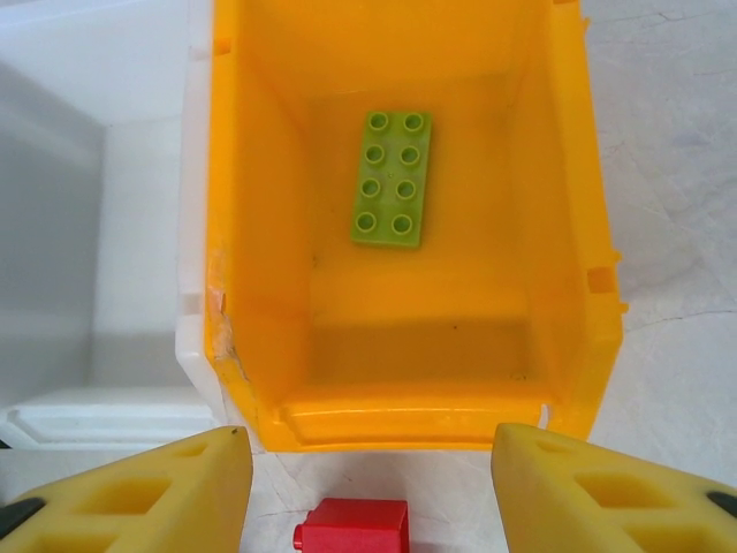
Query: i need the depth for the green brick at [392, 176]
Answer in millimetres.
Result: 206 millimetres
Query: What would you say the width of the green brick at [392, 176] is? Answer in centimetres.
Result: 3.1 centimetres
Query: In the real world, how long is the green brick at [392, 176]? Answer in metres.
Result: 0.064 metres
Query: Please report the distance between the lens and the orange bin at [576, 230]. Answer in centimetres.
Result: 12.7 centimetres
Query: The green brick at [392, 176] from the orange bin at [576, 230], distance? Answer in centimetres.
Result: 9.8 centimetres
